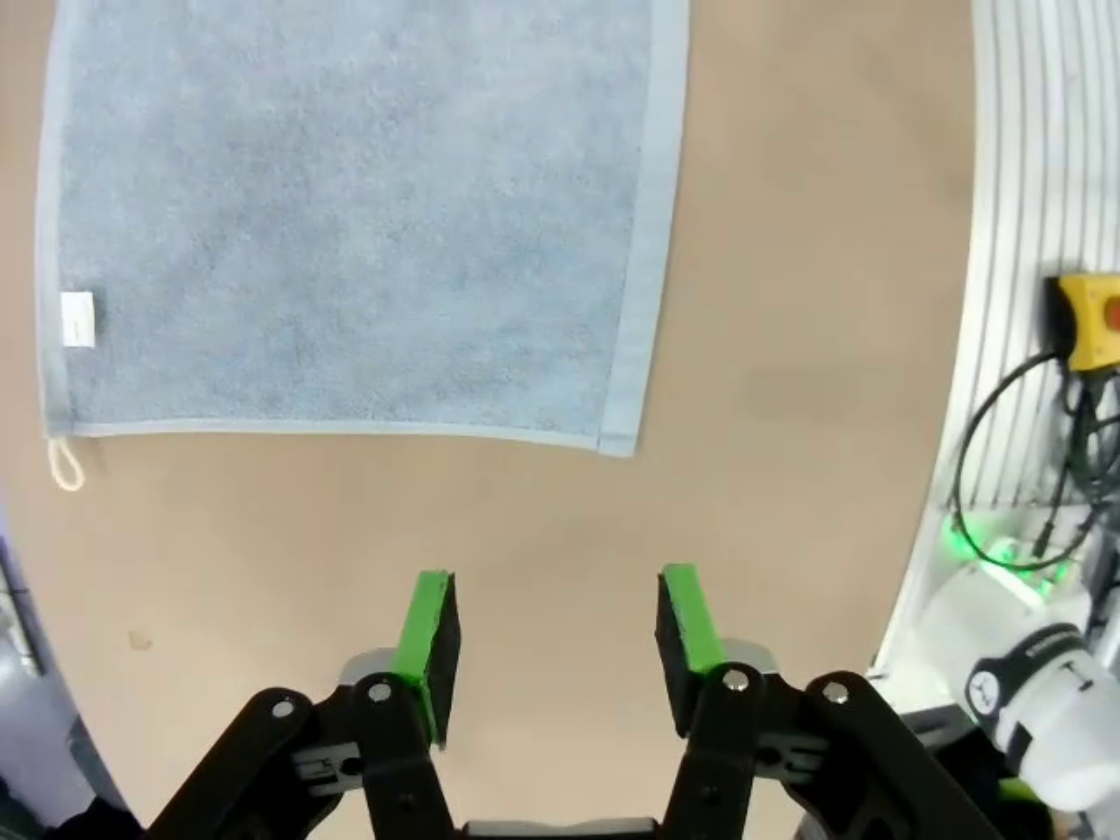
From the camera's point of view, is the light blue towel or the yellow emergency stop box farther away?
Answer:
yellow emergency stop box
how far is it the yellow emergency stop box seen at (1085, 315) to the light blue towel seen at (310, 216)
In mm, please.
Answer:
564
